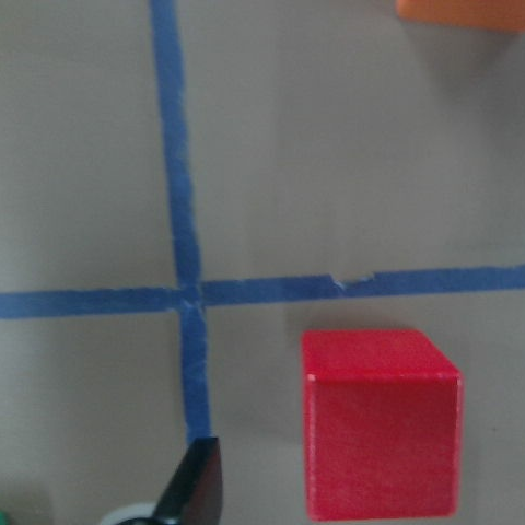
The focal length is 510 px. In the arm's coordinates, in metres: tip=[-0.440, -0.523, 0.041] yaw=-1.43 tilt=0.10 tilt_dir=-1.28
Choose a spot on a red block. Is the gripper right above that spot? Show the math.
Red block: pixel (384, 394)
Spot straight below the gripper: (371, 446)
Error right in the image ≈ 0.004 m
Error up in the image ≈ 0.018 m
Image right, in the arm's axes = (cos(yaw), sin(yaw)) = (cos(-1.43), sin(-1.43)) = (0.140, -0.990)
Image up, in the arm's axes = (-sin(yaw), cos(yaw)) = (0.990, 0.140)
Move = error right × image right + error up × image up = 0.004 × (0.140, -0.990) + 0.018 × (0.990, 0.140) = (0.018, -0.001) m
Target = tip + move = (-0.440, -0.523) + (0.018, -0.001) = (-0.422, -0.524) m
Distance to move = √(0.018² + (-0.001)²) = 0.018 m
Lined up (within 0.02 m)? 0.018 < 0.02, so yes
